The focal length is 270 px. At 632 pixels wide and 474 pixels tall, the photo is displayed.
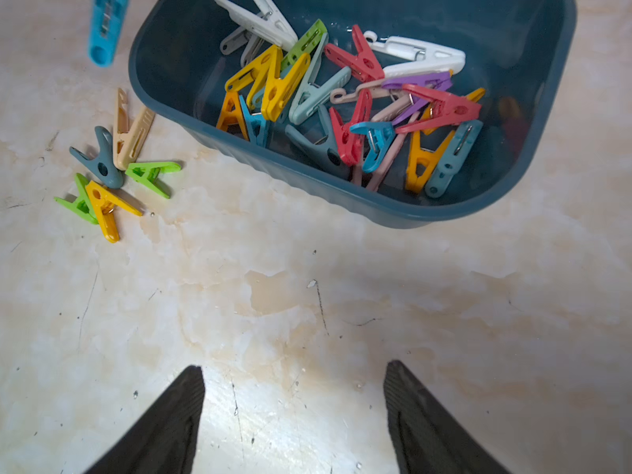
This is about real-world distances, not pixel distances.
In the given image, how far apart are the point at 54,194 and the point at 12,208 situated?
0.045 m

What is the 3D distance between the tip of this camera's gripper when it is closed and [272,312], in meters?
0.095

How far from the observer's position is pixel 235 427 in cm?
17.3

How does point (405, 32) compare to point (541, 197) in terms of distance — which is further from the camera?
point (405, 32)

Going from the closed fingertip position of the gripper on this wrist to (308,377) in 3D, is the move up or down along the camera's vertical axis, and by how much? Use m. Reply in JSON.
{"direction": "down", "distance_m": 0.037}

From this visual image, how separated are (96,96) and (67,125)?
39 mm

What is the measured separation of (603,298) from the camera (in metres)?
0.175

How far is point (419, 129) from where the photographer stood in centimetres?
18.4

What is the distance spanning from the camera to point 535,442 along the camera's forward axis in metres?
0.161

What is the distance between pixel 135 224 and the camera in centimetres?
21.3

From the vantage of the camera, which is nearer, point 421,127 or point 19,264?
point 421,127

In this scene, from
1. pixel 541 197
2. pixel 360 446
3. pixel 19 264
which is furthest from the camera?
pixel 19 264

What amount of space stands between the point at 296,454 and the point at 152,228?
186mm

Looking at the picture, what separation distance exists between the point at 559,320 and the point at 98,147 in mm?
381

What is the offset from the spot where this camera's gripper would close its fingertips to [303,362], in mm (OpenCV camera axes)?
(-2, 29, 83)

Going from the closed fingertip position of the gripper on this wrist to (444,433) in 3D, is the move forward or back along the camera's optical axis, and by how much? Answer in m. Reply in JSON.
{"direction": "back", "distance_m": 0.028}

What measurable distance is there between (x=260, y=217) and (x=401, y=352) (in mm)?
132

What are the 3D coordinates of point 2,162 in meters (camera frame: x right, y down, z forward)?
(-0.317, -0.070, 0.241)

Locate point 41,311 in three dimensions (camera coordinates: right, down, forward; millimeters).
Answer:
(-227, 57, 202)

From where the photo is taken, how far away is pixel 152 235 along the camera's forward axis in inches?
8.25

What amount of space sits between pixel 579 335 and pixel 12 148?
49.1 centimetres

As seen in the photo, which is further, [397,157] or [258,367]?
[397,157]

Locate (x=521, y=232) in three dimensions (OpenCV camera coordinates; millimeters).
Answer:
(135, -3, 188)

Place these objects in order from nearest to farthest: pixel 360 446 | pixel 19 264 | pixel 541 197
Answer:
pixel 360 446 < pixel 541 197 < pixel 19 264

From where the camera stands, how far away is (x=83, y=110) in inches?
9.71

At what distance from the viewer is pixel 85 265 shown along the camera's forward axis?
208 mm

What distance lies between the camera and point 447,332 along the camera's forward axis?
177 millimetres
